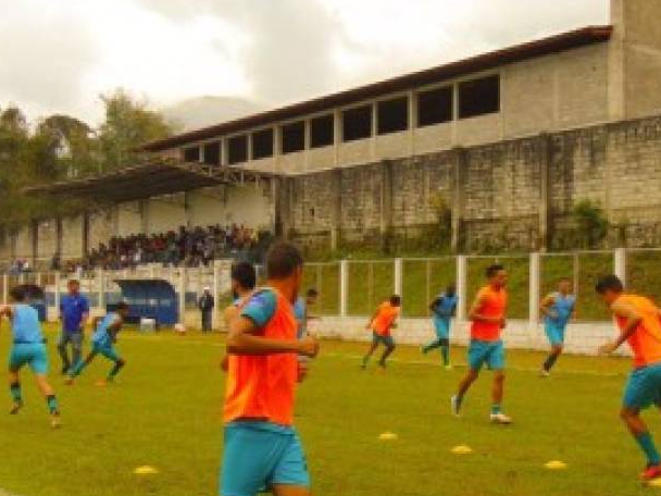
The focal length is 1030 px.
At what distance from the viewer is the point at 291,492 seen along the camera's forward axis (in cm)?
479

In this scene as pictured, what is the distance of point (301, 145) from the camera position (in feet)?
169

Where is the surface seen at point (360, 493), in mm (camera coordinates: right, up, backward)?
(241, -1976, -8232)

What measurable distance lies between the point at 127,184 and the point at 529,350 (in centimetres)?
3377

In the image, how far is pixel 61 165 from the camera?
80947mm

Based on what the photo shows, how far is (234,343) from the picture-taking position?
4782mm

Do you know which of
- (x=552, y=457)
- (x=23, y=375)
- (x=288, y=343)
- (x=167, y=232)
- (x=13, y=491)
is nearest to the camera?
(x=288, y=343)

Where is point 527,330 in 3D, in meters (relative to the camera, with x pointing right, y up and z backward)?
(5.53, -2.30, -28.58)

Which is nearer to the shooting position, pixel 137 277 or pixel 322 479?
pixel 322 479

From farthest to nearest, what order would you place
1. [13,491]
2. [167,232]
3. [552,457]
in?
1. [167,232]
2. [552,457]
3. [13,491]

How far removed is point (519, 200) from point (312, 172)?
14.3 meters

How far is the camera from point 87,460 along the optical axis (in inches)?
385

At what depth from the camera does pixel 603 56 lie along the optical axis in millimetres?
37447

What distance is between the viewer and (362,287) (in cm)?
3480

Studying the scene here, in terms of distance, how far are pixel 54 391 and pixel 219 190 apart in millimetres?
37331

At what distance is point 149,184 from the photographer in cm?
5632

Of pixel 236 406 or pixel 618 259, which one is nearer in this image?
pixel 236 406

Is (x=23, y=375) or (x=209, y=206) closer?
(x=23, y=375)

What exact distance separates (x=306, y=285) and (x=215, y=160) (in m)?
23.0

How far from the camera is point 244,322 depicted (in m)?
4.81

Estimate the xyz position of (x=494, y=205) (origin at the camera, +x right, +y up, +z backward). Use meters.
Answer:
(5.83, 1.52, -36.50)

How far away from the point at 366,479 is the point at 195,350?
21.0 meters

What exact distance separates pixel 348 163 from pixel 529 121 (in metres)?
10.7
